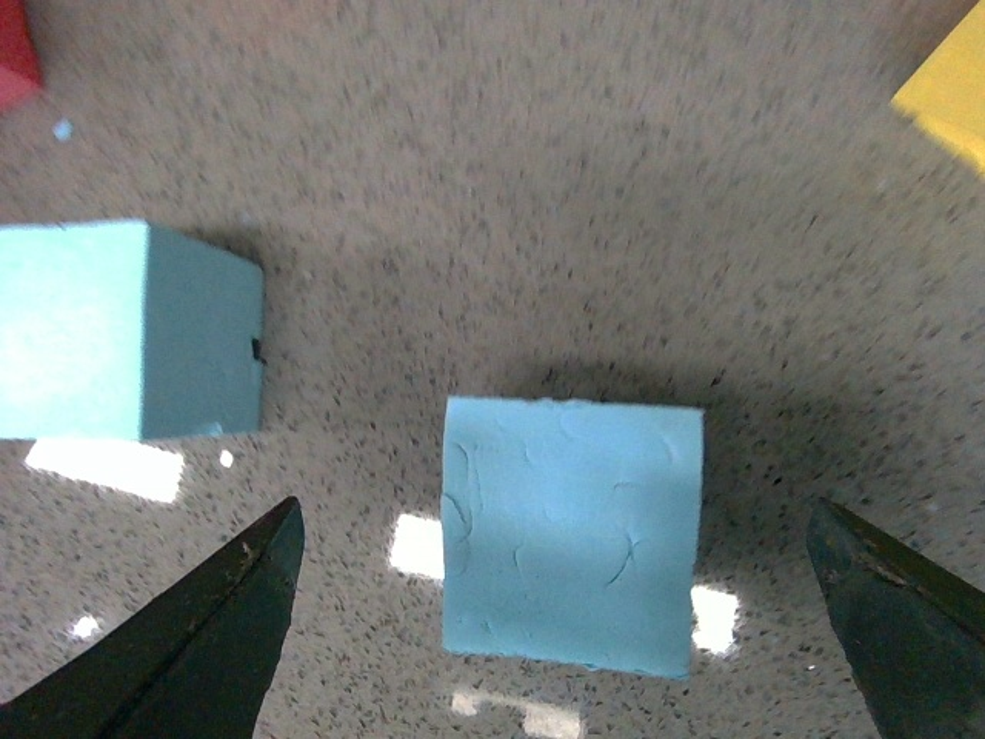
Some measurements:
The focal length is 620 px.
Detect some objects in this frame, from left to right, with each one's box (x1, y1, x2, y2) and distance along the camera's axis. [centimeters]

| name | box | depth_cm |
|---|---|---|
| light blue cube | [0, 220, 263, 439] | 16.5 |
| light blue cube | [442, 397, 703, 677] | 13.8 |

